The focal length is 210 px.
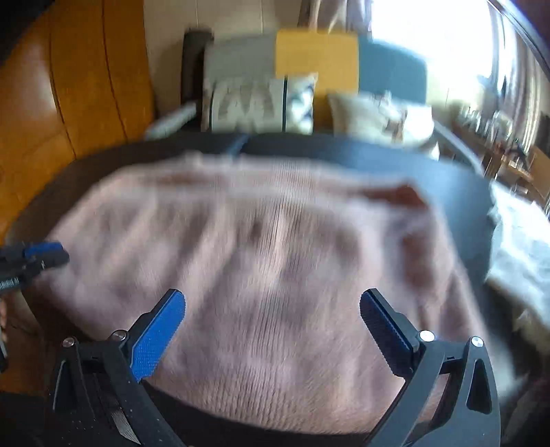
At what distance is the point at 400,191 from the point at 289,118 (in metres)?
0.692

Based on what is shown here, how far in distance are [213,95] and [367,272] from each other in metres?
0.953

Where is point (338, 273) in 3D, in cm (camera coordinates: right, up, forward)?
(4.8, -3.2, 14.3)

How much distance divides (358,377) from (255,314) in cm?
7.9

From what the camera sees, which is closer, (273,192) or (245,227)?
(245,227)

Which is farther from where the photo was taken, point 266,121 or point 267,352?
point 266,121

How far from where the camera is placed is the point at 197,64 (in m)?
0.824

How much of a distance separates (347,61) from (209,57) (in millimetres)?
669

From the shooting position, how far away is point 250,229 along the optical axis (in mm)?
164

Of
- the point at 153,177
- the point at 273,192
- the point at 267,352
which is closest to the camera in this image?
the point at 267,352

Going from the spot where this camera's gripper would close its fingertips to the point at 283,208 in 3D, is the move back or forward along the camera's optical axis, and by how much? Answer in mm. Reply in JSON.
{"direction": "forward", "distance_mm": 50}

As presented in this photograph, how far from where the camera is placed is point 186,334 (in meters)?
0.116

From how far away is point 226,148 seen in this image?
0.388 metres

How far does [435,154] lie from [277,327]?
3.223 feet

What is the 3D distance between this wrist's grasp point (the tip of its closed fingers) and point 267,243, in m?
0.037

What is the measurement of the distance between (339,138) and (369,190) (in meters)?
0.247

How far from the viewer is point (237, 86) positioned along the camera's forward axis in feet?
2.482

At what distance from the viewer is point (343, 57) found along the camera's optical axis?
673 millimetres

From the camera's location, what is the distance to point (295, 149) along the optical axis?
0.369 metres

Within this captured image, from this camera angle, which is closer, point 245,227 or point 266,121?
point 245,227

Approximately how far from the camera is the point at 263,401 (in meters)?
0.090

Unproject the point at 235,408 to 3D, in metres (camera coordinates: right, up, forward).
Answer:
(-0.020, -0.103, 0.087)

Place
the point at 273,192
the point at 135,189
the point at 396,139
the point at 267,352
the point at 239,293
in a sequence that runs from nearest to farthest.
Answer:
the point at 267,352 → the point at 239,293 → the point at 273,192 → the point at 135,189 → the point at 396,139

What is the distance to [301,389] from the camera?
95mm

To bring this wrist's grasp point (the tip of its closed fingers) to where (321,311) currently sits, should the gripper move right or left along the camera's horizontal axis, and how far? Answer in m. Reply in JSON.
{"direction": "right", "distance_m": 0.032}

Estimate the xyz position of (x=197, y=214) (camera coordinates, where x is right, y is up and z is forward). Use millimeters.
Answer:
(-63, 12, 173)

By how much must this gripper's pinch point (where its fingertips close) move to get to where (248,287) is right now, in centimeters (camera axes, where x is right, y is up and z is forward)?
(-1.6, -0.3, 0.6)
